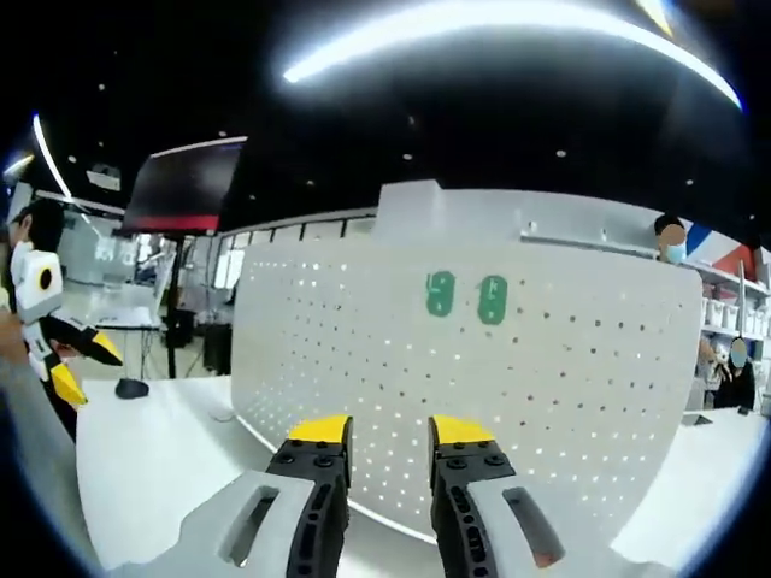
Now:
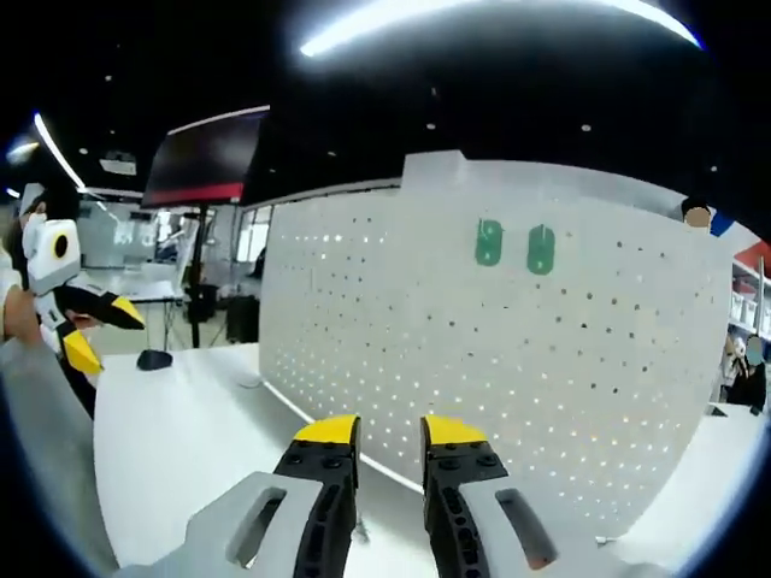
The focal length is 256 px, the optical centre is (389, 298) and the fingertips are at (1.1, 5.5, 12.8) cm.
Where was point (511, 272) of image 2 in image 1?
[464, 321]
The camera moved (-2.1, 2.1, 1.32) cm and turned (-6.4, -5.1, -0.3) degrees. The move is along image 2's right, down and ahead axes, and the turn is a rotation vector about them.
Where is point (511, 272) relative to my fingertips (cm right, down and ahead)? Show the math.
In image 1: (464, 321)
Lens distortion: too large to triangulate
Depth by eye: about 21.7 cm
Right of the camera: about 11.2 cm
Down from the camera: about -2.4 cm
Offset = (right, down, depth) - fingertips = (11.2, -2.4, 21.7) - (1.1, 5.5, 12.8) = (10.1, -7.9, 8.9) cm
Would the fingertips close on that exact spot? no
